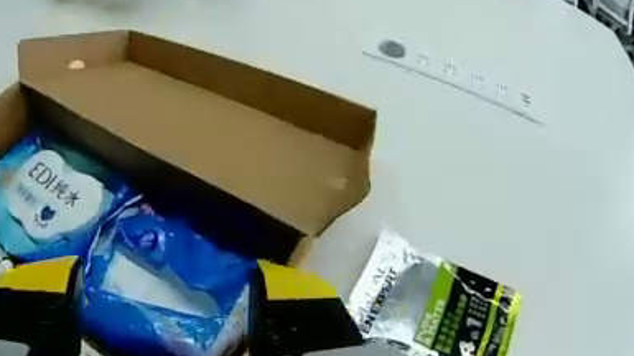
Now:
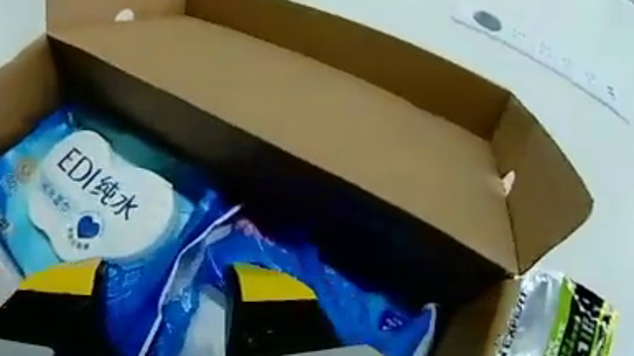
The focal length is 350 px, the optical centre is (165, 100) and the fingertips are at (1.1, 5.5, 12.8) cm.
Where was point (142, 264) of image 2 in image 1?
[80, 234]
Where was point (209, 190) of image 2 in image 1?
[124, 186]
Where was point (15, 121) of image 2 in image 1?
out of view
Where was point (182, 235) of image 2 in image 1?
[105, 214]
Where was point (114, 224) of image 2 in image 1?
[64, 211]
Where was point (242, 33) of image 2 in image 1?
[168, 76]
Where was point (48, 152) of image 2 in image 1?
[22, 165]
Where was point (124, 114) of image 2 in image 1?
[73, 139]
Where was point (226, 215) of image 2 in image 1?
[132, 200]
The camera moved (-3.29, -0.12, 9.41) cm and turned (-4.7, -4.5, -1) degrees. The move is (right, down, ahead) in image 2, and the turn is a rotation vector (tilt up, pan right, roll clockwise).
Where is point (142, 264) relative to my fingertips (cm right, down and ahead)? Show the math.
Same point in image 1: (80, 234)
Lens distortion: large, but it mostly cancels out here
Without the rotation = (80, 234) rotated by (4.7, 4.5, 1) degrees = (109, 199)
Shift in y = 199 - 264 = -65 px
Pixels from centre = 199 - 100 = 99 px
Depth = (focal length * move down - pixels from centre * move ahead) / shift = (350 * (-0.12) - 99 * 9.41) / (-65) = (-42 - 931.59) / (-65) = -973.59 / (-65) = 15.0 cm
Right of the camera: about -1.1 cm
Down from the camera: about 7.6 cm
From the fingertips = (right, down, depth) - fingertips = (-1.1, 7.6, 15.0) - (1.1, 5.5, 12.8) = (-2.2, 2.1, 2.2) cm
Between the fingers? no
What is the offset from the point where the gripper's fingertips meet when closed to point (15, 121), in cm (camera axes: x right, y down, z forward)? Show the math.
Same point in image 1: out of view, so can't triangulate
Estimated depth: about 23.2 cm
Right of the camera: about -10.7 cm
Down from the camera: about 1.5 cm
From the fingertips = (right, down, depth) - fingertips = (-10.7, 1.5, 23.2) - (1.1, 5.5, 12.8) = (-11.8, -4.0, 10.4) cm
Between the fingers? no
